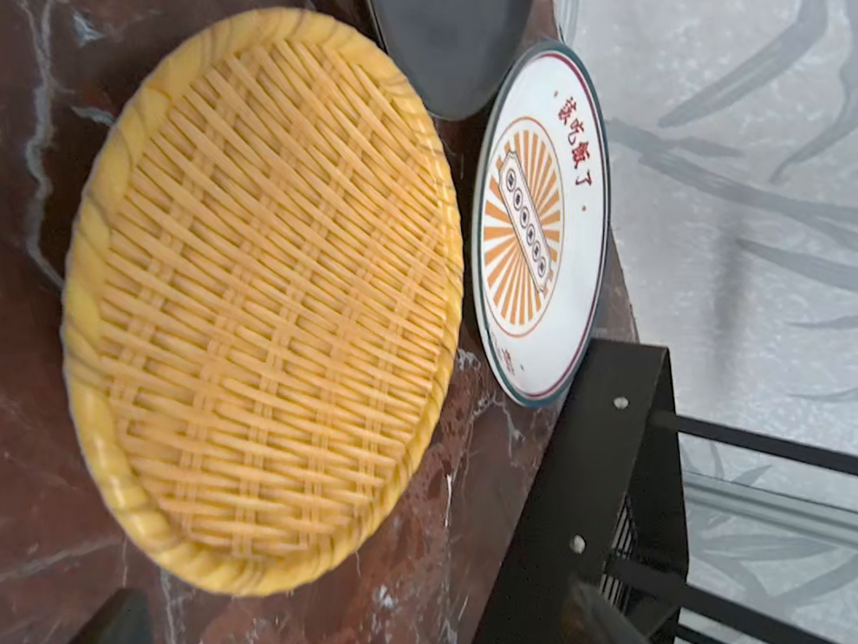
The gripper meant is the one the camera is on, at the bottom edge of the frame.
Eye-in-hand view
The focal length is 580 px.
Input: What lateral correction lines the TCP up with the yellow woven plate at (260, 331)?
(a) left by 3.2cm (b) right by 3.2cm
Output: a
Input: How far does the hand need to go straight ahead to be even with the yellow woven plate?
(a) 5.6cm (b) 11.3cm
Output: b
